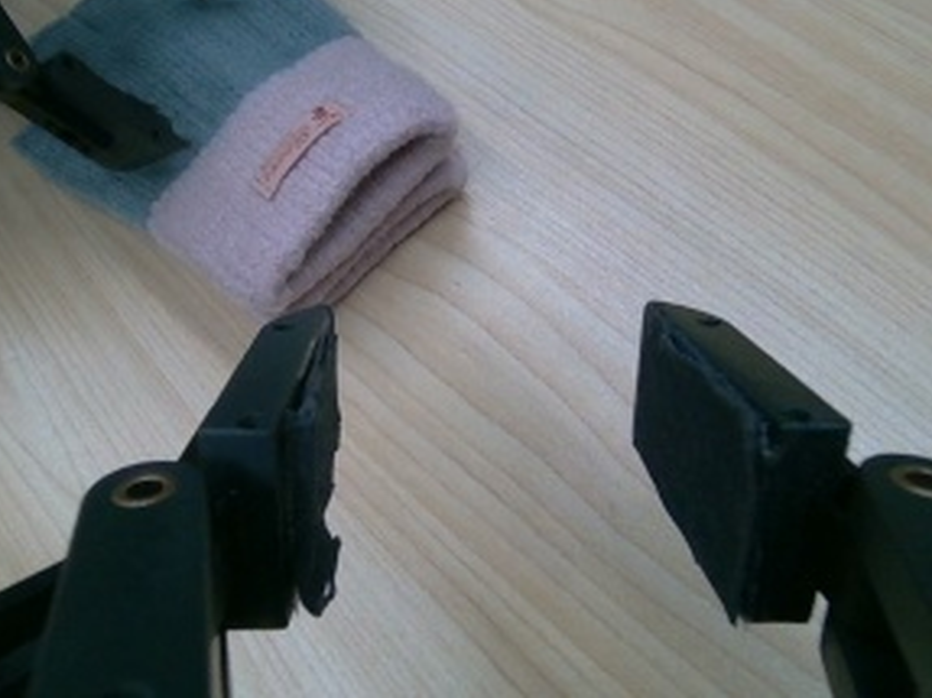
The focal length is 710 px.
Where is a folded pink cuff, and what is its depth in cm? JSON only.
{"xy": [310, 186], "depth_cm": 18.0}
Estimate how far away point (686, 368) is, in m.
0.086
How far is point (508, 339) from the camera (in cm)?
20.1
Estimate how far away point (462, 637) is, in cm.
17.2
